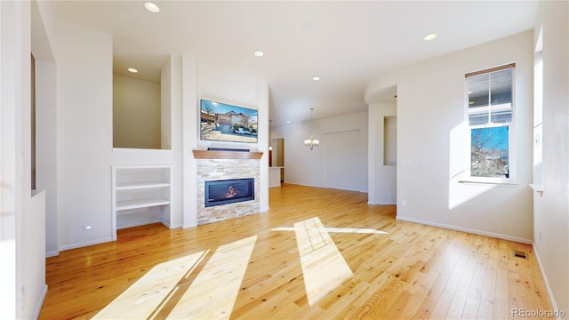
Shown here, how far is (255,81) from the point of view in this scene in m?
5.09

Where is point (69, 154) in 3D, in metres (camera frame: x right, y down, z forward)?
(-2.98, -0.08, 3.06)

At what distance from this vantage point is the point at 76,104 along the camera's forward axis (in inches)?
122

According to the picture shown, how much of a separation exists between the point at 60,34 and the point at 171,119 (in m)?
1.73

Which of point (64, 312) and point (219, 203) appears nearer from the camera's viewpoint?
point (64, 312)

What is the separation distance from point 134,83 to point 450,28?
619cm

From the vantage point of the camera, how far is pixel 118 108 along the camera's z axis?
5023mm

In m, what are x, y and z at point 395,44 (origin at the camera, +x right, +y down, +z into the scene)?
(1.77, -1.86, 3.54)

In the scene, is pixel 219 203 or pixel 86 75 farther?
pixel 219 203

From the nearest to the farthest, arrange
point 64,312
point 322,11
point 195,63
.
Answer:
point 64,312, point 322,11, point 195,63

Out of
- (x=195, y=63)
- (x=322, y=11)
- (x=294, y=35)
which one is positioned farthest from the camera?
(x=195, y=63)

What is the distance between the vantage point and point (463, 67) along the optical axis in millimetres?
3734

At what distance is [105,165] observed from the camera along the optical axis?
333cm

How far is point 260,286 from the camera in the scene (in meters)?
2.12

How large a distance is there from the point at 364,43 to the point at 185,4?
8.60 feet

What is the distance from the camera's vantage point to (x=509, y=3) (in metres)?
2.61

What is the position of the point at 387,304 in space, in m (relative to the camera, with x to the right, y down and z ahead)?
(0.87, 1.22, 1.87)

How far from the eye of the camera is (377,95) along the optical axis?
5359 millimetres

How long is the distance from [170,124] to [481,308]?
4.75 metres

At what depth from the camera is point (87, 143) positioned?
3189 millimetres

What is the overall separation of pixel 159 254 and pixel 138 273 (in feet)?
1.54

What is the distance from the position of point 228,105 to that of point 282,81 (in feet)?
5.01

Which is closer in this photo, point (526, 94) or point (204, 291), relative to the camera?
point (204, 291)
